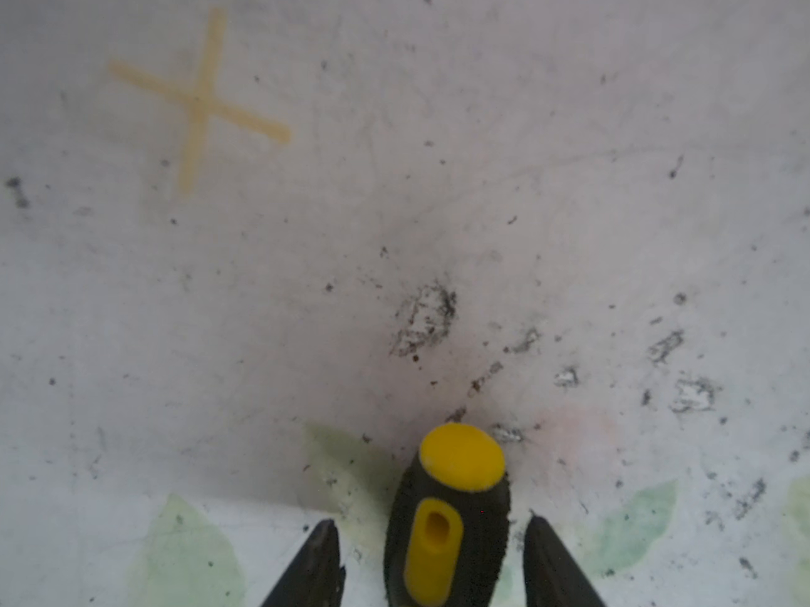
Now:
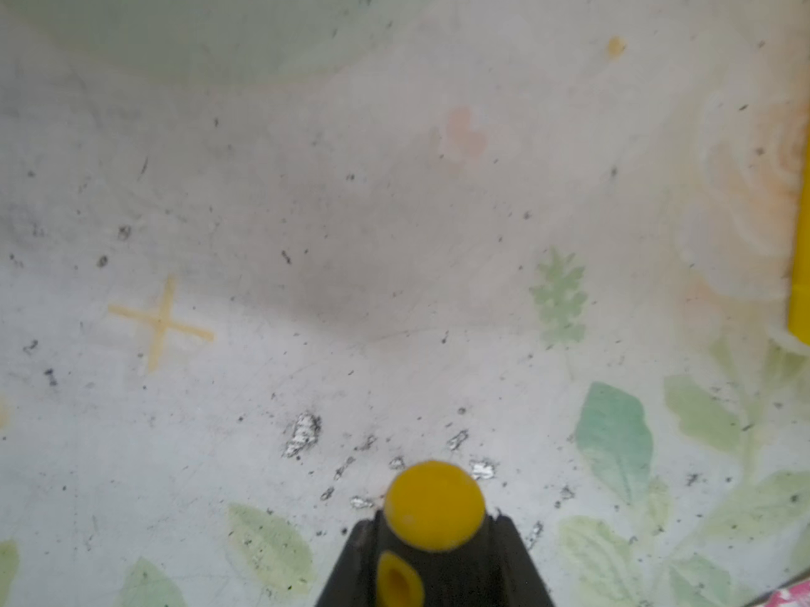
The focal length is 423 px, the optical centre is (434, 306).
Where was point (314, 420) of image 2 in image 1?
[445, 297]
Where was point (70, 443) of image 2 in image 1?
[57, 310]
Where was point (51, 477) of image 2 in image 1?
[31, 363]
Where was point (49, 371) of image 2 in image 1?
[13, 180]
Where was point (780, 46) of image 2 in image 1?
out of view
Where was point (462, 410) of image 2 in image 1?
[681, 298]
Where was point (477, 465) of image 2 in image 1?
[688, 388]
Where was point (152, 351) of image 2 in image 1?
[186, 155]
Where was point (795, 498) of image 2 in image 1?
out of view
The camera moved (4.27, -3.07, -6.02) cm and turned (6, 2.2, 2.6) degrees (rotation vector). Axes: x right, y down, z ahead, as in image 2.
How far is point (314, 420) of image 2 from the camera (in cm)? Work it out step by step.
Match in image 1: (445, 297)
Lens distortion: small
Corrected for the turn = (445, 297) rotated by (-6, -2.2, -2.6) degrees = (429, 341)
Shift in x = 429 - 314 = 115 px
Pixels from centre = 429 - 434 = -5 px
Depth = (focal length * move right - pixels from centre * move ahead) / shift = (423 * 4.27 - (-5) * (-6.02)) / 115 = (1806.21 - 30.1) / 115 = 1776.11 / 115 = 15.4 cm
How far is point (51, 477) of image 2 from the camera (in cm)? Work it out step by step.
Match in image 1: (31, 363)
Lens distortion: small, but non-square pixels can throw off triangulation
Estimated depth: about 14.6 cm
